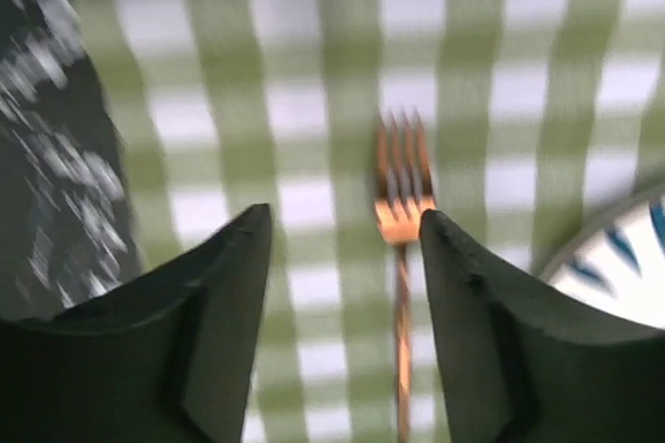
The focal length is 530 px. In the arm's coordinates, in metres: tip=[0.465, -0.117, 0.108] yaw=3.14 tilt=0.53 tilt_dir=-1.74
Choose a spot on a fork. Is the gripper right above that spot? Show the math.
Fork: at (402, 183)
Going straight down, the gripper lands at: (328, 123)
Offset right in the picture ≈ 0.035 m
Offset up in the picture ≈ -0.029 m
Picture right, in the arm's axes = (cos(yaw), sin(yaw)) = (cos(3.14), sin(3.14)) = (-1.000, 0.002)
Picture up, in the arm's axes = (-sin(yaw), cos(yaw)) = (-0.002, -1.000)
Move = offset right × picture right + offset up × picture up = 0.035 × (-1.000, 0.002) + (-0.029) × (-0.002, -1.000) = (-0.035, 0.029) m
New position = tip + move = (0.465, -0.117) + (-0.035, 0.029) = (0.430, -0.088) m
Length of the move = √((-0.035)² + 0.029²) = 0.045 m
Lined up (within 0.02 m)? 0.045 ≥ 0.02, so no
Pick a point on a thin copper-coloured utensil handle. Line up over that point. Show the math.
Thin copper-coloured utensil handle: at (402, 279)
Going straight down, the gripper lands at: (328, 123)
Offset right in the picture ≈ 0.038 m
Offset up in the picture ≈ -0.085 m
Picture right, in the arm's axes = (cos(yaw), sin(yaw)) = (cos(3.14), sin(3.14)) = (-1.000, 0.002)
Picture up, in the arm's axes = (-sin(yaw), cos(yaw)) = (-0.002, -1.000)
Move = offset right × picture right + offset up × picture up = 0.038 × (-1.000, 0.002) + (-0.085) × (-0.002, -1.000) = (-0.038, 0.085) m
New position = tip + move = (0.465, -0.117) + (-0.038, 0.085) = (0.427, -0.032) m
Length of the move = √((-0.038)² + 0.085²) = 0.093 m
Lined up before the move (within 0.02 m)? 0.093 ≥ 0.02, so no
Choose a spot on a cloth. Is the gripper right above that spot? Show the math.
Cloth: at (579, 75)
Going straight down, the gripper lands at: (328, 123)
Offset right in the picture ≈ 0.114 m
Offset up in the picture ≈ 0.022 m
Picture right, in the arm's axes = (cos(yaw), sin(yaw)) = (cos(3.14), sin(3.14)) = (-1.000, 0.002)
Picture up, in the arm's axes = (-sin(yaw), cos(yaw)) = (-0.002, -1.000)
Move = offset right × picture right + offset up × picture up = 0.114 × (-1.000, 0.002) + 0.022 × (-0.002, -1.000) = (-0.114, -0.022) m
New position = tip + move = (0.465, -0.117) + (-0.114, -0.022) = (0.351, -0.139) m
Length of the move = √((-0.114)² + (-0.022)²) = 0.116 m
Lined up (within 0.02 m)? 0.116 ≥ 0.02, so no
